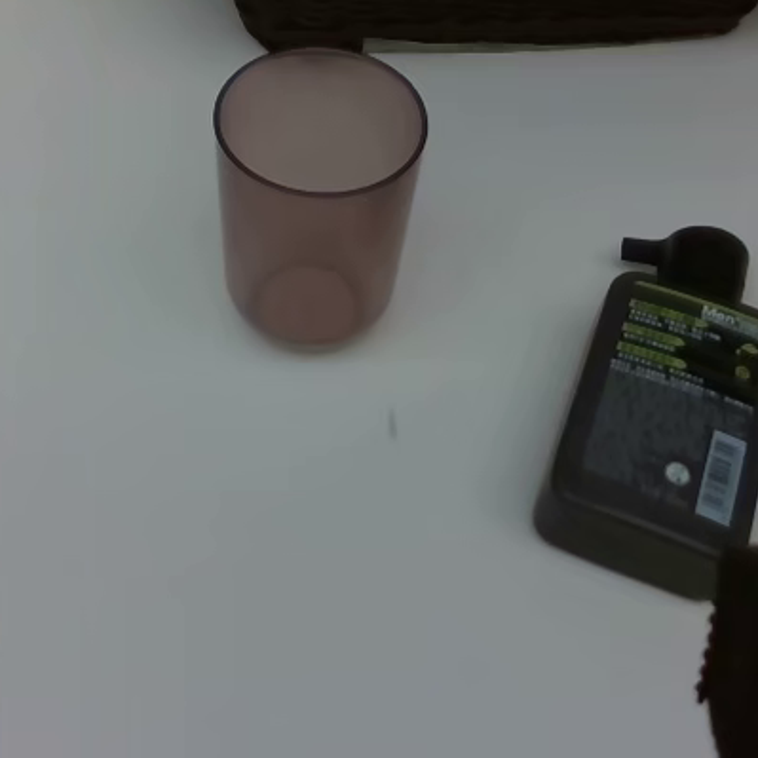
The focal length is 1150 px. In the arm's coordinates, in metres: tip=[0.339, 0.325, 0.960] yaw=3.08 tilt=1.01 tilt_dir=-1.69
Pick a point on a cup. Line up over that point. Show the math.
Cup: at (320, 196)
Going straight down, the gripper lands: below the image
Error right in the image ≈ 0.014 m
Error up in the image ≈ 0.183 m
Image right, in the arm's axes = (cos(yaw), sin(yaw)) = (cos(3.08), sin(3.08)) = (-0.998, 0.062)
Image up, in the arm's axes = (-sin(yaw), cos(yaw)) = (-0.062, -0.998)
Move = error right × image right + error up × image up = 0.014 × (-0.998, 0.062) + 0.183 × (-0.062, -0.998) = (-0.025, -0.182) m
Goal = tip + move = (0.339, 0.325) + (-0.025, -0.182) = (0.314, 0.143) m
Distance to move = √((-0.025)² + (-0.182)²) = 0.184 m
Lined up before the move (within 0.02 m)? 0.184 ≥ 0.02, so no
